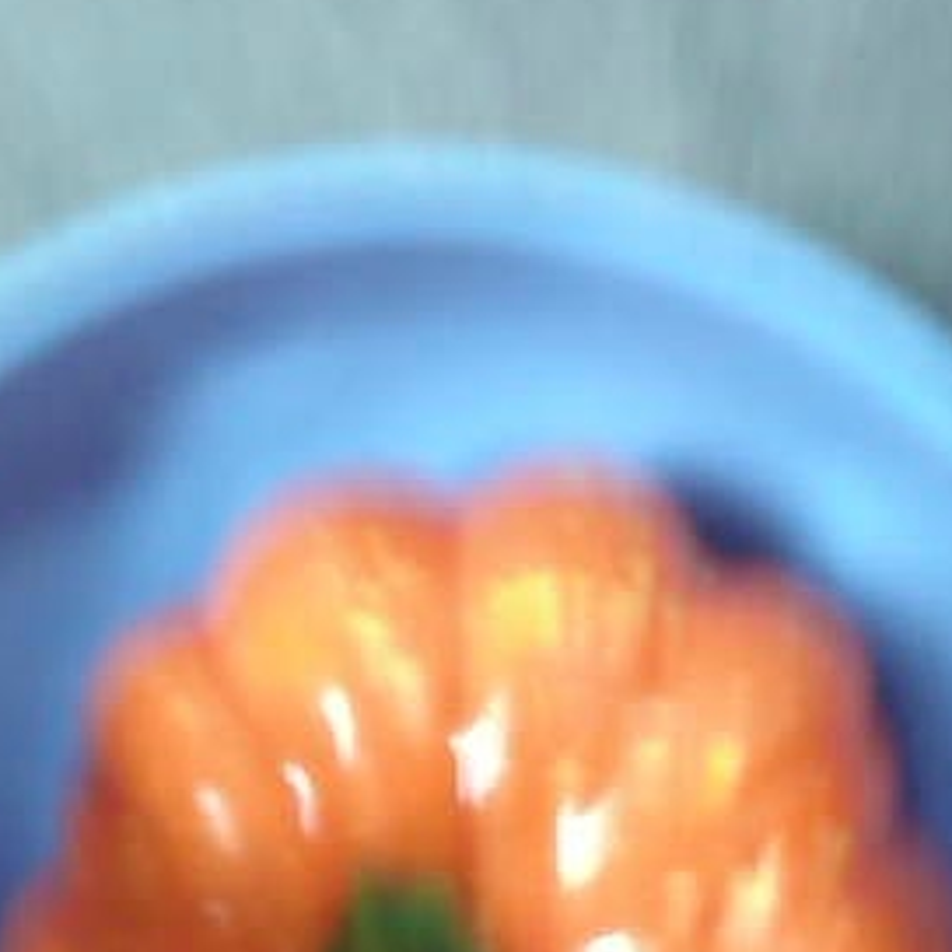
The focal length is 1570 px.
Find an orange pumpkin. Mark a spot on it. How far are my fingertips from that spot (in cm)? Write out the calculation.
Where the fingertips would meet: pixel (513, 741), depth ~ 12.3 cm
Orange pumpkin: pixel (491, 876), depth ~ 12.2 cm
Ahead = object depth - fingertip depth = 12.2 - 12.3 = -0.1 cm
Right of the fingertips ~ -0.2 cm
Down from the fingertips ~ 1.0 cm
Distance = sqrt(ahead**2 + right**2 + down**2) = sqrt((-0.1)**2 + (-0.2)**2 + 1.0**2) = 1.0 cm
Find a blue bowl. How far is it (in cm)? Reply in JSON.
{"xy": [33, 474], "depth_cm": 15.0}
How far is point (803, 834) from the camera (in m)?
0.12
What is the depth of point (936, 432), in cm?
13.3
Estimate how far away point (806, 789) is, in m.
0.12
